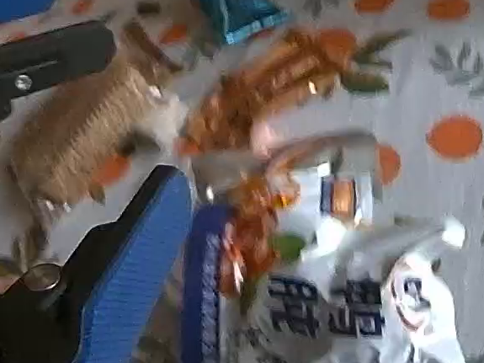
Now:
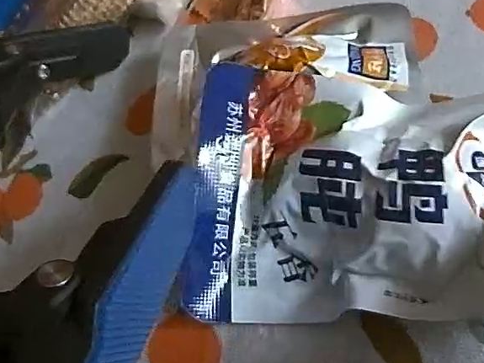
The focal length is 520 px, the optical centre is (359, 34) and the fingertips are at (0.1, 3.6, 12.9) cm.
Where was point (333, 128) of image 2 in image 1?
[293, 254]
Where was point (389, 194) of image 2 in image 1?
[339, 316]
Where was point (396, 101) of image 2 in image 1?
[347, 229]
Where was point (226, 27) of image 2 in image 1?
[218, 157]
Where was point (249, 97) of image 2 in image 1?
[225, 228]
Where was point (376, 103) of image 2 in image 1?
[328, 231]
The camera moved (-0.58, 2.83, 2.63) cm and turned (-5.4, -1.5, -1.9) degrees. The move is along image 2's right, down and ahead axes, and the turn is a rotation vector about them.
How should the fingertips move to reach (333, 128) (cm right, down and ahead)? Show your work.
Same point in image 1: (293, 254)
Lens distortion: too large to triangulate
Depth ~ 12.4 cm
Right of the camera = (x - centre x) * depth / focal length = (333 - 359) * 12.4 / 520 = -0.6 cm
Down from the camera = (y - centre y) * depth / focal length = (128 - 34) * 12.4 / 520 = 2.2 cm
Offset = (right, down, depth) - fingertips = (-0.6, 2.2, 12.4) - (0.1, 3.6, 12.9) = (-0.7, -1.4, -0.5) cm
Between the fingers? maybe
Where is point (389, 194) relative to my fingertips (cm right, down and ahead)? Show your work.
Same point in image 1: (339, 316)
Lens distortion: too large to triangulate
Depth ~ 10.6 cm
Right of the camera = (x - centre x) * depth / focal length = (389 - 359) * 10.6 / 520 = 0.6 cm
Down from the camera = (y - centre y) * depth / focal length = (194 - 34) * 10.6 / 520 = 3.3 cm
Offset = (right, down, depth) - fingertips = (0.6, 3.3, 10.6) - (0.1, 3.6, 12.9) = (0.5, -0.3, -2.3) cm
Between the fingers? yes
